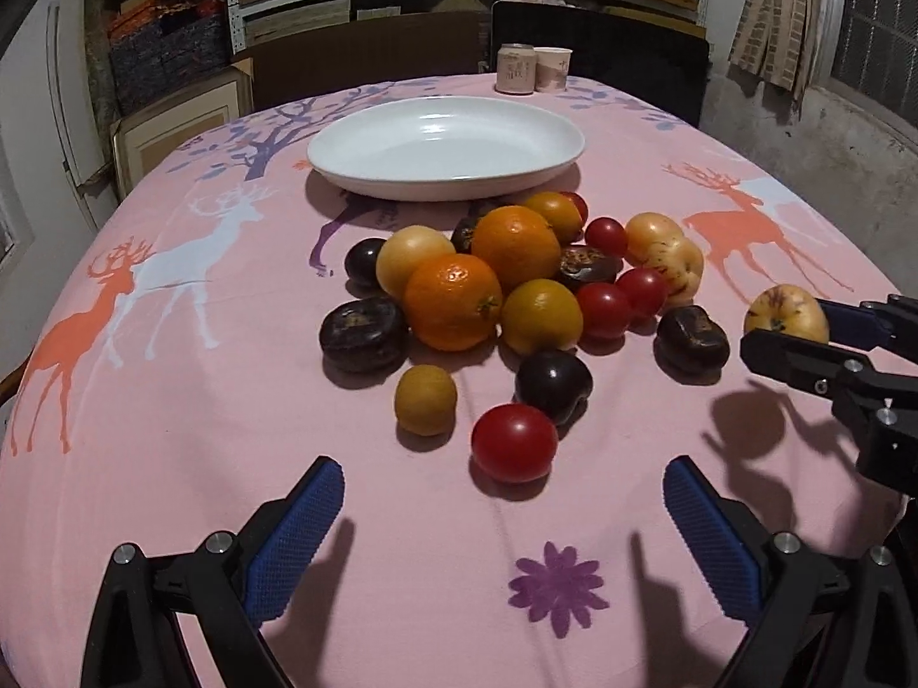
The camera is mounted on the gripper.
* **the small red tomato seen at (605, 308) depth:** 184 millimeters
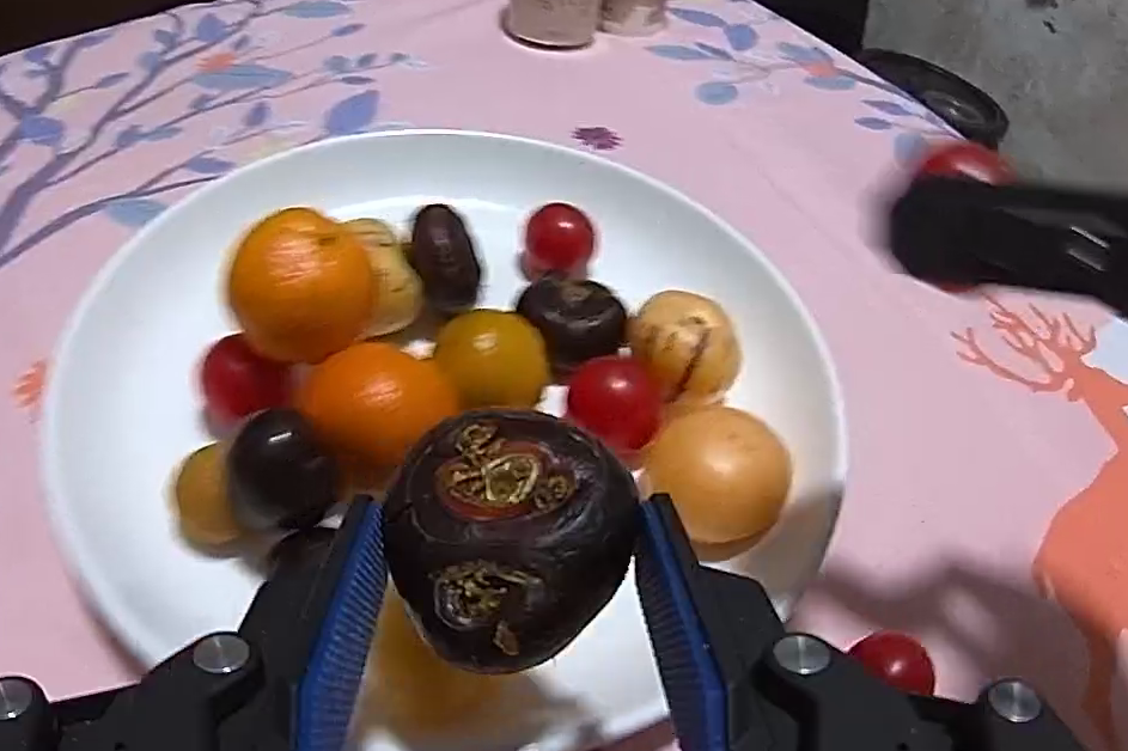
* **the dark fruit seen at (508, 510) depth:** 109 millimeters
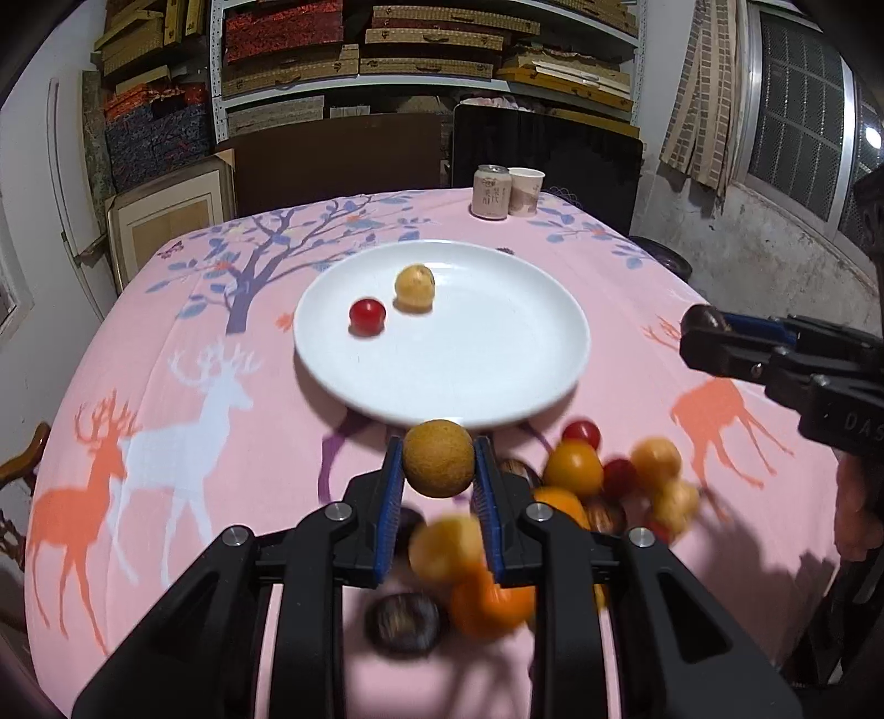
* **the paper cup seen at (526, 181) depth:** 512 millimeters
